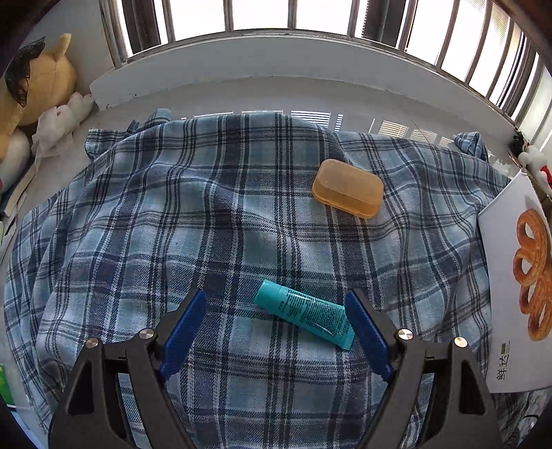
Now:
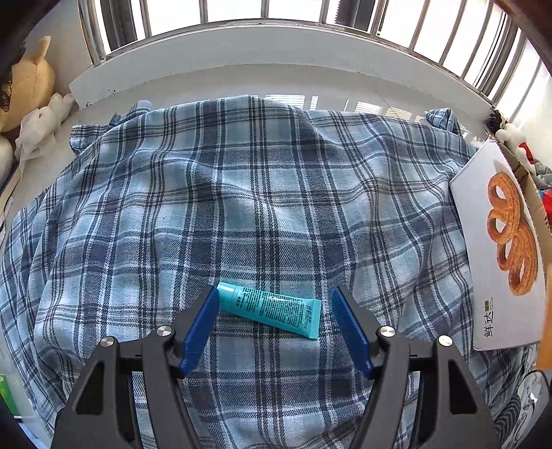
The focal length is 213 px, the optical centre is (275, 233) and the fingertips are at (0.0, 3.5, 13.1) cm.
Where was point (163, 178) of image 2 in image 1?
[179, 197]
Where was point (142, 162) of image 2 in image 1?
[158, 177]
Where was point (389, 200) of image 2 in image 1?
[419, 237]
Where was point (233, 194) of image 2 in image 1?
[254, 225]
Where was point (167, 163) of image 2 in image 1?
[184, 181]
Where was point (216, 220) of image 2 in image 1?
[233, 252]
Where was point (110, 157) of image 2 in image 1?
[125, 167]
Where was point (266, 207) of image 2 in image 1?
[289, 241]
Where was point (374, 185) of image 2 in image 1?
[405, 221]
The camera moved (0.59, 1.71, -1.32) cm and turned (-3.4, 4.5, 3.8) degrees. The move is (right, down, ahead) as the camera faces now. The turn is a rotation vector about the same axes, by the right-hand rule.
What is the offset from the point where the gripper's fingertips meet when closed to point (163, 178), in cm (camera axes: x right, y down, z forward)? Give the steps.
Match in image 1: (179, 197)
Lens distortion: too large to triangulate
Depth ~ 17.3 cm
Right of the camera ~ -10.4 cm
Down from the camera ~ -5.1 cm
Offset = (right, down, depth) - fingertips = (-10.4, -5.1, 17.3) - (0.0, 3.5, 13.1) = (-10.4, -8.6, 4.2) cm
Between the fingers? no
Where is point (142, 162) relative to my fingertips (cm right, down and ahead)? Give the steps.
Match in image 1: (158, 177)
Lens distortion: too large to triangulate
Depth ~ 17.7 cm
Right of the camera ~ -13.6 cm
Down from the camera ~ -7.2 cm
Offset = (right, down, depth) - fingertips = (-13.6, -7.2, 17.7) - (0.0, 3.5, 13.1) = (-13.6, -10.7, 4.6) cm
Between the fingers? no
